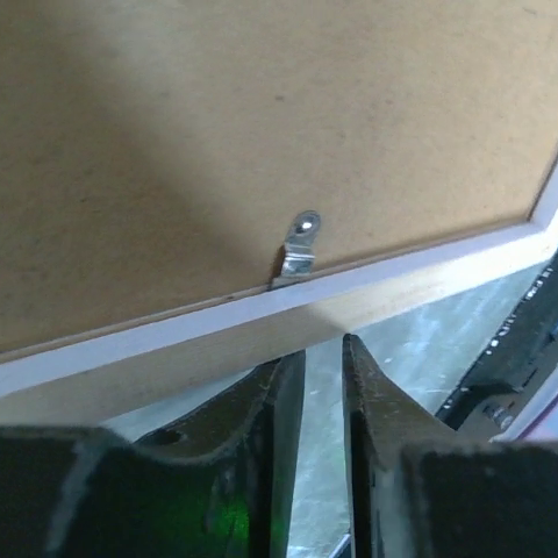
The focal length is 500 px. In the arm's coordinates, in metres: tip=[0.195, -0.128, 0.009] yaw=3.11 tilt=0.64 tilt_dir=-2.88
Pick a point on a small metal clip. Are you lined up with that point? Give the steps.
Small metal clip: pixel (297, 264)
Spot straight below the gripper: (320, 340)
Offset right in the image ≈ -0.005 m
Offset up in the image ≈ 0.029 m
Image right, in the arm's axes = (cos(yaw), sin(yaw)) = (cos(3.11), sin(3.11)) = (-1.000, 0.032)
Image up, in the arm's axes = (-sin(yaw), cos(yaw)) = (-0.032, -1.000)
Move = offset right × image right + offset up × image up = -0.005 × (-1.000, 0.032) + 0.029 × (-0.032, -1.000) = (0.004, -0.029) m
Target = tip + move = (0.195, -0.128) + (0.004, -0.029) = (0.199, -0.157) m
Length of the move = √(0.004² + (-0.029)²) = 0.029 m
Lined up (within 0.02 m)? 0.029 ≥ 0.02, so no
